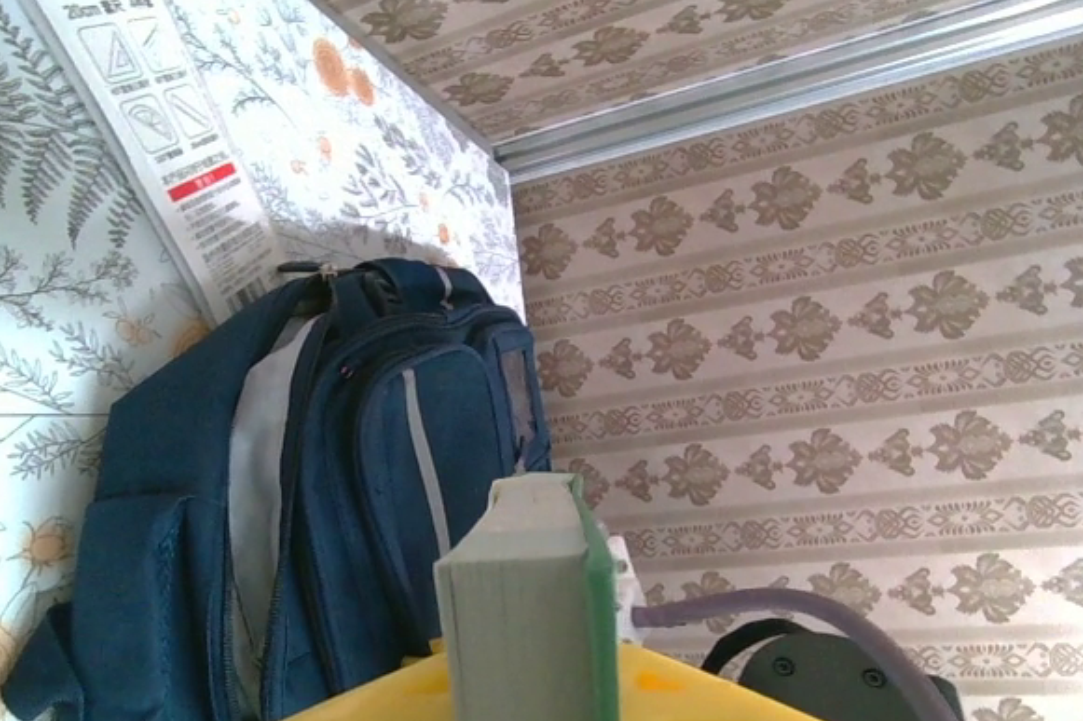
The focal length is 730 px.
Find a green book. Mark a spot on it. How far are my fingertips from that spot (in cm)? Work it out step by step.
Where the fingertips would meet: pixel (542, 680), depth ≈ 9.4 cm
Green book: pixel (524, 585), depth ≈ 5.5 cm
Forward = object depth - fingertip depth = 5.5 - 9.4 = -3.9 cm
Right of the fingertips ≈ -0.2 cm
Down from the fingertips ≈ -2.1 cm
Distance = √(forward² + right² + down²) = √((-3.9)² + (-0.2)² + (-2.1)²) = 4.4 cm
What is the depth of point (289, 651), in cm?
29.1
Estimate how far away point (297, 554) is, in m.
0.298
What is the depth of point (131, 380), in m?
0.328
